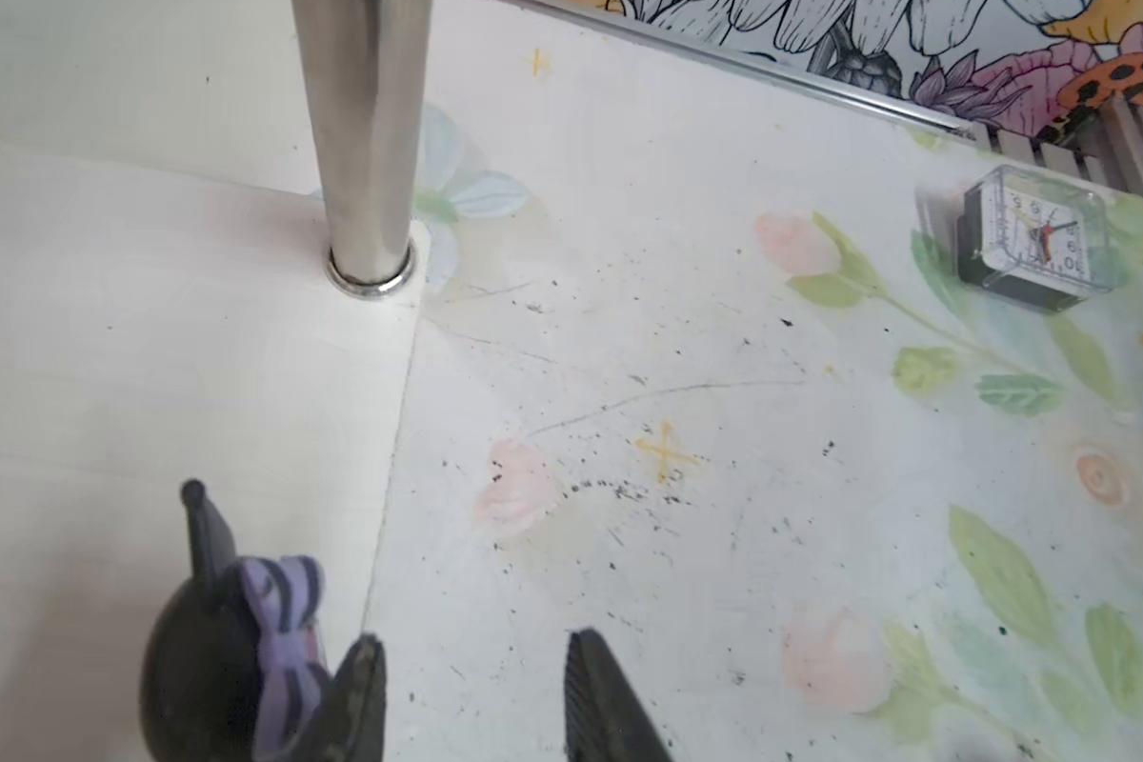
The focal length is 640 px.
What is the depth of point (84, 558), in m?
0.163
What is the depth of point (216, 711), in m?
0.106
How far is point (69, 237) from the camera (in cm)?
20.9
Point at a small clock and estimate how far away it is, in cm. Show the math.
Pixel: (1032, 225)
Edge pixels: (1022, 301), (1055, 178)
Apparent span = sqrt((1055 - 1022)**2 + (301 - 178)**2) = 127 px
Physical span ~ 6.4 cm
Depth = focal length * physical span / apparent span = 640 * 6.4 / 127 = 32.3 cm
